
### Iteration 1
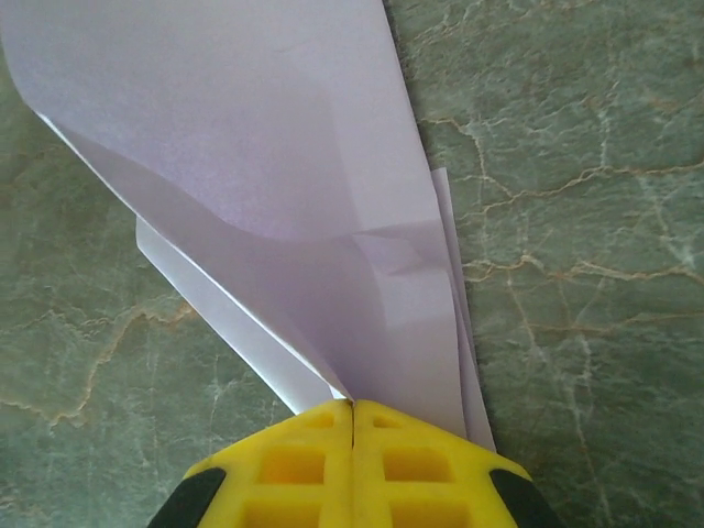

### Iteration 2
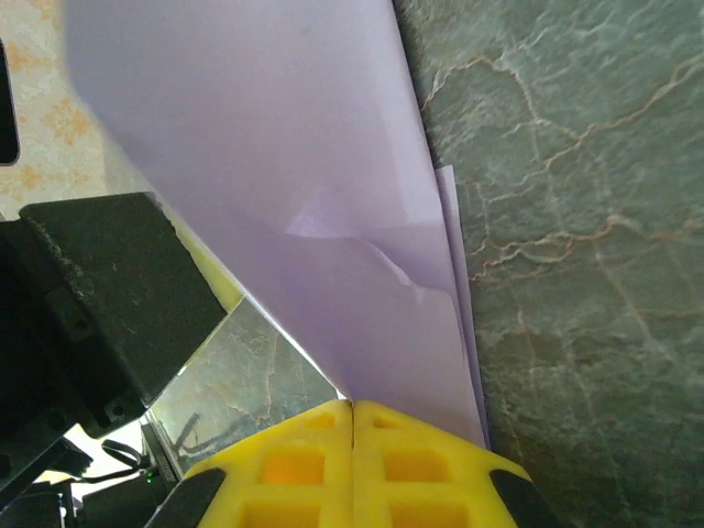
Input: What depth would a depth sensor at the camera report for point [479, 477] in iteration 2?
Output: 2.4 inches
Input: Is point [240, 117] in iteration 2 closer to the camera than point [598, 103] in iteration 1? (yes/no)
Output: no
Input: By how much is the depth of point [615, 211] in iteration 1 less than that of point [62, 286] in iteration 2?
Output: 1.3 inches
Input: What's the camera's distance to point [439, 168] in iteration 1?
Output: 3.9 inches
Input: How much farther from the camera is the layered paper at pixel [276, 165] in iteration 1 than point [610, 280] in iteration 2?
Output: 2.3 inches
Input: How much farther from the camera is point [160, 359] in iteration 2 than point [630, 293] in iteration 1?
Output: 1.4 inches
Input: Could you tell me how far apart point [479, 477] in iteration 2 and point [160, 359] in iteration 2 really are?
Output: 3.4 inches
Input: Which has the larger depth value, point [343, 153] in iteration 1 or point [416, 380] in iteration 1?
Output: point [343, 153] in iteration 1
